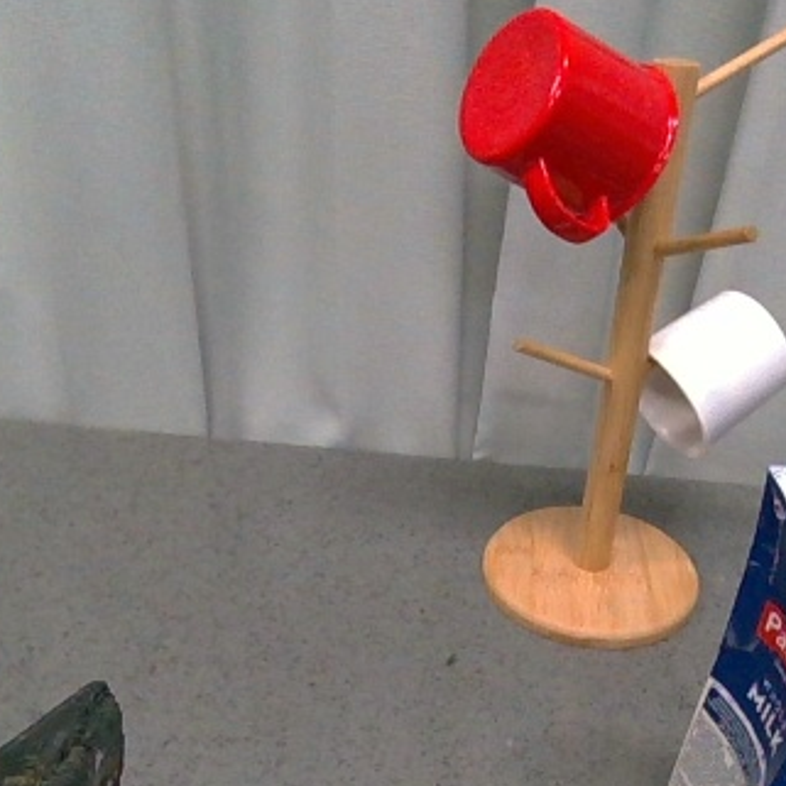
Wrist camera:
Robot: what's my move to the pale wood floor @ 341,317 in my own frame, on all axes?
Pale wood floor not visible.
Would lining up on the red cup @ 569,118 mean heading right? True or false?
True.
